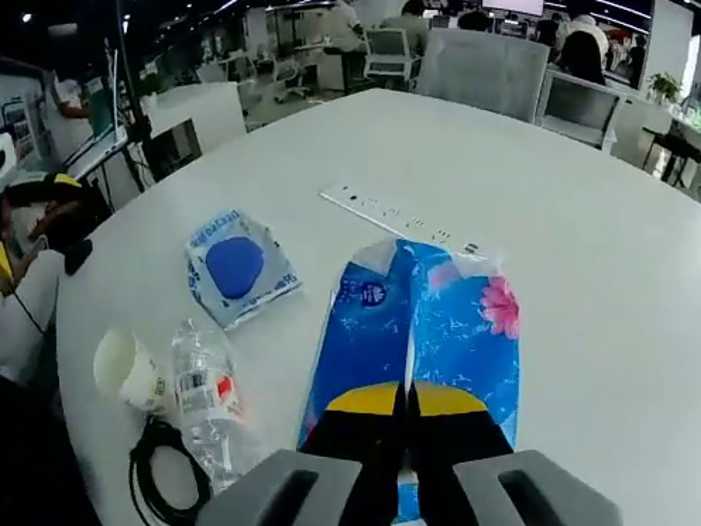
<question>Where along the depth axis is pixel (612, 248), counting from the camera? Report lengths in cm. Answer in a sentence.</question>
<answer>Looking through the camera, pixel (612, 248) is about 32.6 cm away.</answer>
<question>Which one's nearer, pixel (485, 223) or pixel (555, 398)? Answer in a sentence.</question>
<answer>Comparing pixel (485, 223) with pixel (555, 398), the nearer to the camera is pixel (555, 398).</answer>
<question>From the camera's viewpoint, is pixel (607, 284) closer in than pixel (388, 0)?</question>
<answer>yes</answer>
<question>Is pixel (556, 449) more remote from the camera than pixel (602, 278)?</question>
<answer>no</answer>
